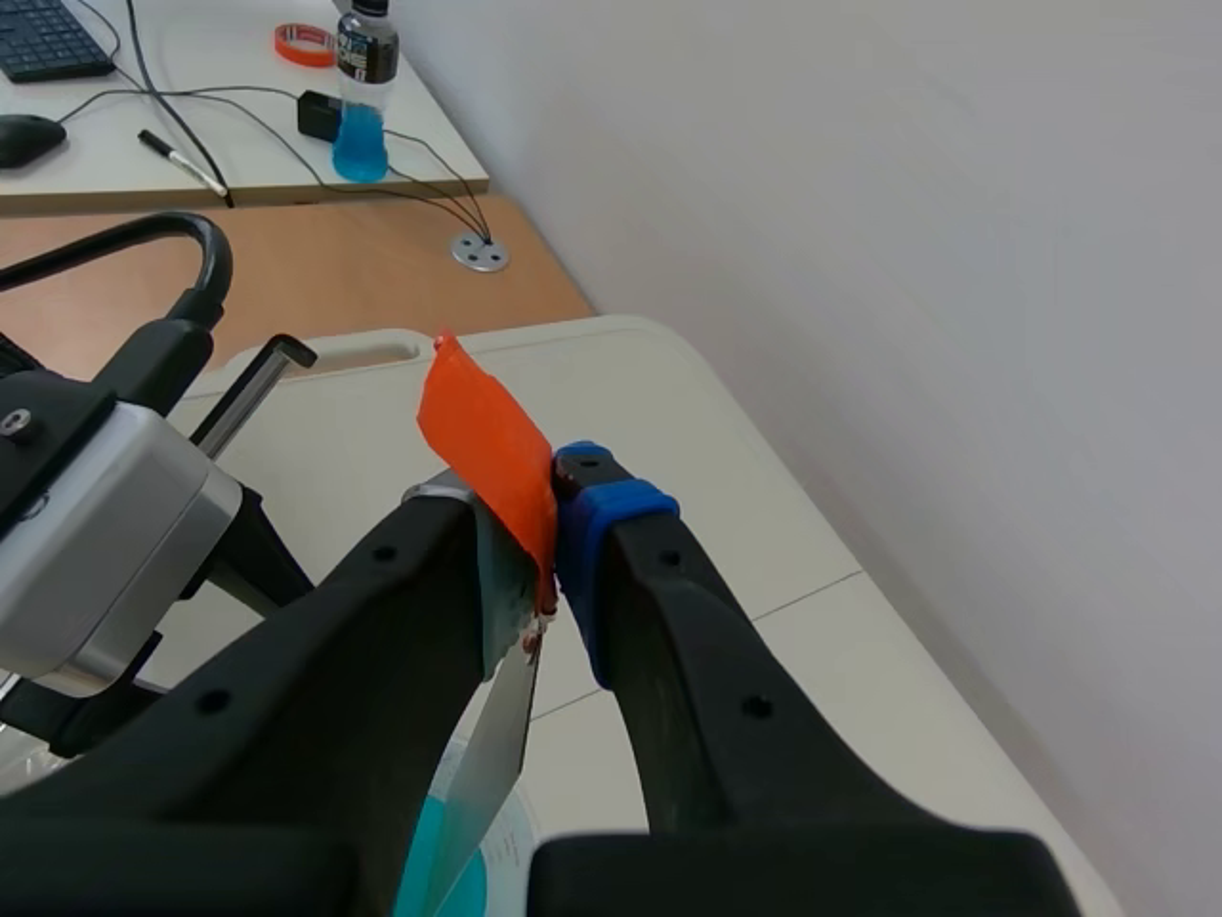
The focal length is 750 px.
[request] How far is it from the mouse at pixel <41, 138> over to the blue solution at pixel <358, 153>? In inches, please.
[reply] 12.9
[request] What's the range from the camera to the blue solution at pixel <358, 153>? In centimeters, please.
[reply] 93.6
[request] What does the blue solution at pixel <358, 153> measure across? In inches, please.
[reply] 2.4
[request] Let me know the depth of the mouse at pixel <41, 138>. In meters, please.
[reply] 0.797
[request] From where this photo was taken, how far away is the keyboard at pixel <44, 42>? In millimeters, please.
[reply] 899
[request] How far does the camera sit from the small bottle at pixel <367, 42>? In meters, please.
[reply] 0.821
